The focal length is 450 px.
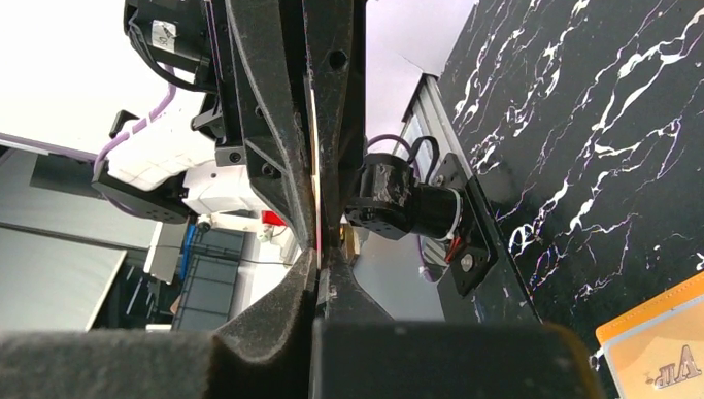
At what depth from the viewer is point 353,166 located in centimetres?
22.1

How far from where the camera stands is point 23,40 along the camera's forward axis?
26.75 inches

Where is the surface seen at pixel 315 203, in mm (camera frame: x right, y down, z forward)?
(-13, 2, 165)

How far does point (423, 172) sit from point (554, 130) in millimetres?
298

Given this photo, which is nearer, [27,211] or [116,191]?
[116,191]

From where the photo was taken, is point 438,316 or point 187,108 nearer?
point 187,108

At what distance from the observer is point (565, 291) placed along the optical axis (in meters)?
0.351

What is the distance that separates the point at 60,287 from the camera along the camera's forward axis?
2886 mm

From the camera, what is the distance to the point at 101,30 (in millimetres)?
677

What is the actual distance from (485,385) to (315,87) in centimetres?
16.1

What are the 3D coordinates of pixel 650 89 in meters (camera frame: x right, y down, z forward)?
(0.211, -0.078, 0.316)

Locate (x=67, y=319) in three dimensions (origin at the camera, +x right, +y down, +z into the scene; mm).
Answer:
(-1821, 765, 2796)

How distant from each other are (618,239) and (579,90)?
14.4cm

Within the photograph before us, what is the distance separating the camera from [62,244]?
3039 mm

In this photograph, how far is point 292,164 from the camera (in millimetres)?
170

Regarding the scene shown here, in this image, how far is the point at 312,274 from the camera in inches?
4.41

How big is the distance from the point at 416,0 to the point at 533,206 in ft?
1.330

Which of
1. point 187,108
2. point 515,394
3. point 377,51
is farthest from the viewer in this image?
point 377,51

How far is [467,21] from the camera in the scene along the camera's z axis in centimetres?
66.1

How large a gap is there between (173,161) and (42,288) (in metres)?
3.104

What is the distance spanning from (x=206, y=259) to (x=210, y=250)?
68mm

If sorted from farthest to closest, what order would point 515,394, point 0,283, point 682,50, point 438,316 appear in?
point 0,283 > point 438,316 > point 682,50 > point 515,394

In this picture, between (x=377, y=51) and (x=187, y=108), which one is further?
(x=377, y=51)
